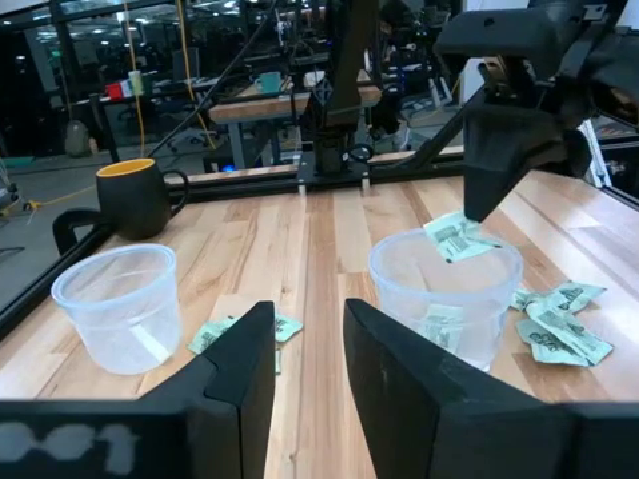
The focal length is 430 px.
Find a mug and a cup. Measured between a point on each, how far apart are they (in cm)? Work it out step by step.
Mug: pixel (135, 208), depth ≈ 62.3 cm
Cup: pixel (447, 299), depth ≈ 27.0 cm
Difference in the image plane ≈ 32.1 cm
Depth difference = 62.3 − 27.0 = 35.3 cm
Straight-line distance = √(difference in the image plane² + depth difference²) = √(32.1² + 35.3²) = 47.7 cm
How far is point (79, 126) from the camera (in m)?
4.886
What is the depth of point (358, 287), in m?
0.454
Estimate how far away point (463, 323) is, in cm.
28.0
